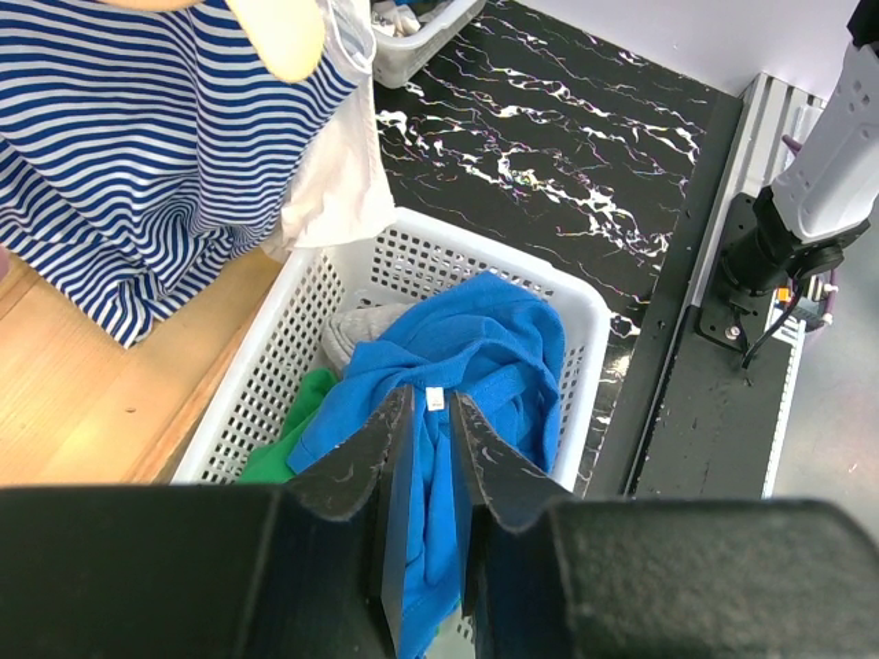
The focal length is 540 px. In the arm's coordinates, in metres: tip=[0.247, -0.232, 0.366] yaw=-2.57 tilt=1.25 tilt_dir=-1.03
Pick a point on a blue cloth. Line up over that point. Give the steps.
Blue cloth: pixel (484, 339)
Going straight down, the gripper lands at: (394, 503)
Gap right in the picture ≈ 0.053 m
Gap up in the picture ≈ 0.099 m
Picture right, in the arm's axes = (cos(yaw), sin(yaw)) = (cos(-2.57), sin(-2.57)) = (-0.841, -0.541)
Picture up, in the arm's axes = (-sin(yaw), cos(yaw)) = (0.541, -0.841)
Move = gap right * picture right + gap up * picture up = 0.053 * (-0.841, -0.541) + 0.099 * (0.541, -0.841) = (0.009, -0.112) m
New position = tip + move = (0.247, -0.232) + (0.009, -0.112) = (0.256, -0.344) m
Length of the move = sqrt(0.009^2 + (-0.112)^2) = 0.112 m
Lined up before moving (within 0.02 m)? 0.112 >= 0.02, so no
